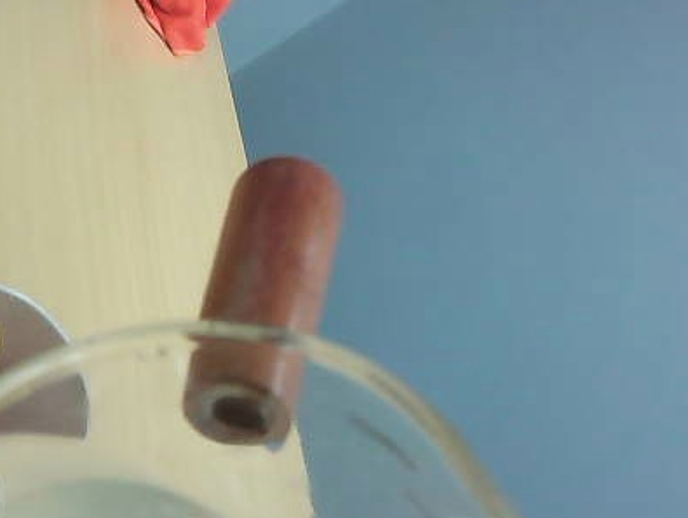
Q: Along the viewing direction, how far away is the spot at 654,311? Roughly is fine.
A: 160 cm
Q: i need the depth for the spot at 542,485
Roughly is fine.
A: 160 cm
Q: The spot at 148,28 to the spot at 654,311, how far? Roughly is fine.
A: 121 cm
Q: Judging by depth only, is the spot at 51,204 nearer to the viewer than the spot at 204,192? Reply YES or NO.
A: YES
